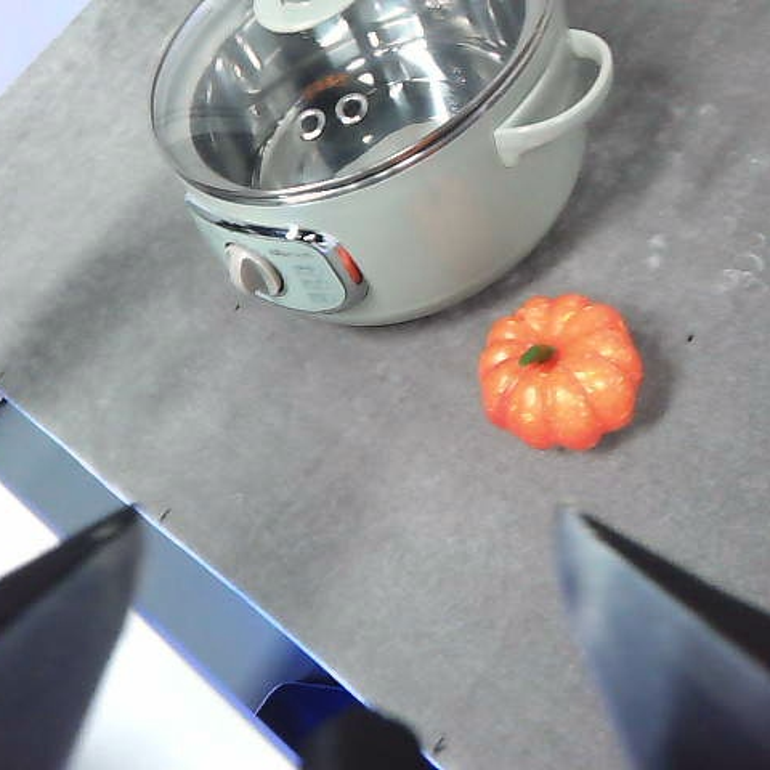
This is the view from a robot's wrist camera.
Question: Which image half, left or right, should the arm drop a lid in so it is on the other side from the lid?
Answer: right

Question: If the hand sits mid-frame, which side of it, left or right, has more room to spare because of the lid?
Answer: right

